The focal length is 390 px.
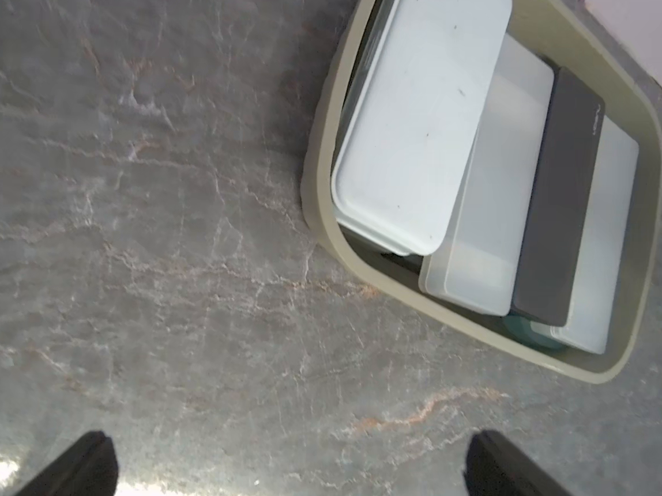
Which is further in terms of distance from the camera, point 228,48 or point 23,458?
point 228,48

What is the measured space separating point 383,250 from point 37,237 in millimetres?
219

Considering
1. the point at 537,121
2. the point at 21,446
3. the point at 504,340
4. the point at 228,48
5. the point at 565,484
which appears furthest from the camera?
the point at 565,484

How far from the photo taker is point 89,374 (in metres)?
0.21

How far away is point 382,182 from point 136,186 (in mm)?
152

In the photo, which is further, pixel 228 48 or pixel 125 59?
pixel 228 48

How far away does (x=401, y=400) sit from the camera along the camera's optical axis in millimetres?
336

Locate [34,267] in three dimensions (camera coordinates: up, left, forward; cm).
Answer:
(-1.0, 16.7, 20.0)

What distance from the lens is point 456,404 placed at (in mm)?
368

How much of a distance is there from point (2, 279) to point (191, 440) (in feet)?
0.47

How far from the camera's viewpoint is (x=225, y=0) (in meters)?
0.25

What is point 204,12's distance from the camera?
246 mm

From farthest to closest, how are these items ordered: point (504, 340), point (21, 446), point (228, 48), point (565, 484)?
point (565, 484) → point (504, 340) → point (228, 48) → point (21, 446)

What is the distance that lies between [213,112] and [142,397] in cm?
17.7

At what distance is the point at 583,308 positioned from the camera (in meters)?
0.37

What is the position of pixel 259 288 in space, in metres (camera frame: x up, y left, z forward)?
(-0.027, 0.051, 0.269)

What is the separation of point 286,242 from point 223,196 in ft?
0.18

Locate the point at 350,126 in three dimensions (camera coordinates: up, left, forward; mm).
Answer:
(70, -11, 240)

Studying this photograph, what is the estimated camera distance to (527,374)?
1.367 feet

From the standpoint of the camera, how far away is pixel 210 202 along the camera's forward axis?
25.0 cm

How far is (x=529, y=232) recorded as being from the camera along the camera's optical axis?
0.33 metres

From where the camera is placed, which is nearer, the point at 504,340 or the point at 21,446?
the point at 21,446

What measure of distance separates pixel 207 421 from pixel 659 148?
1.530ft
